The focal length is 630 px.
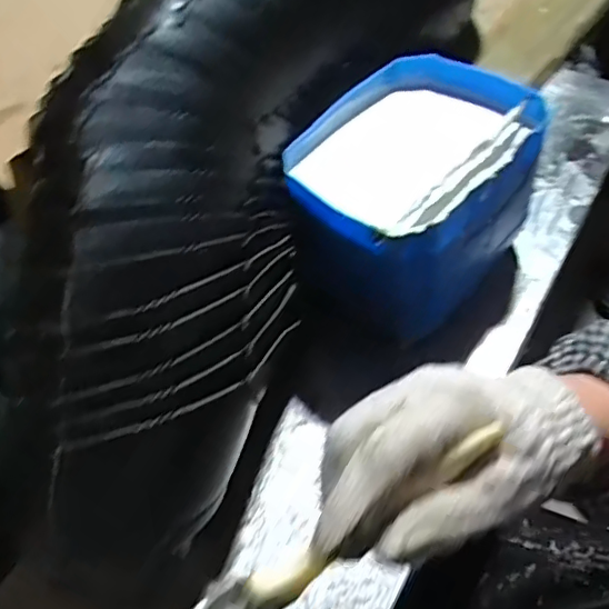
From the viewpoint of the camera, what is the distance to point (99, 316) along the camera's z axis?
329 mm

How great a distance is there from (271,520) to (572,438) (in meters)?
0.208

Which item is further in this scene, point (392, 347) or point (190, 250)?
point (392, 347)

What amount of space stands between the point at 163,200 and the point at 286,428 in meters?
0.186

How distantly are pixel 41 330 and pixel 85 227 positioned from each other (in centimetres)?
6.0

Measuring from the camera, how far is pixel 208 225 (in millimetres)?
362

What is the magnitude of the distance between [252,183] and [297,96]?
4.22 inches

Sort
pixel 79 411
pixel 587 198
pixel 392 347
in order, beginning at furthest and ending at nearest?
pixel 587 198
pixel 392 347
pixel 79 411

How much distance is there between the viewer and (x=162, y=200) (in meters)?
0.359

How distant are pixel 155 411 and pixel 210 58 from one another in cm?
24.0

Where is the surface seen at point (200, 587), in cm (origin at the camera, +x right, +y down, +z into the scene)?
(-6.4, 17.5, 38.7)

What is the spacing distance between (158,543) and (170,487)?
3.6cm

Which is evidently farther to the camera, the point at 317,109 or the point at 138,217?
the point at 317,109

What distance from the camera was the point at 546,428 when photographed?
0.885 ft

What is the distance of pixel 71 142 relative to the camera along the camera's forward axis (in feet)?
1.207

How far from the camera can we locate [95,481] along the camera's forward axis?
418 mm

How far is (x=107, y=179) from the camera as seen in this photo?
35.6cm

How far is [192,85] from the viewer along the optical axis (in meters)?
0.398

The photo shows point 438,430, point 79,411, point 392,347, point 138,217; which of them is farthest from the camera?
point 392,347

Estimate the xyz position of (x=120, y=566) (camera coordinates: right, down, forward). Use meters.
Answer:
(-0.116, 0.166, 0.396)

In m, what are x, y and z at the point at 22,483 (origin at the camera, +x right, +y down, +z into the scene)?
(-0.178, 0.113, 0.396)

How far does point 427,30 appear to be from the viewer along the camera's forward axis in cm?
65.5
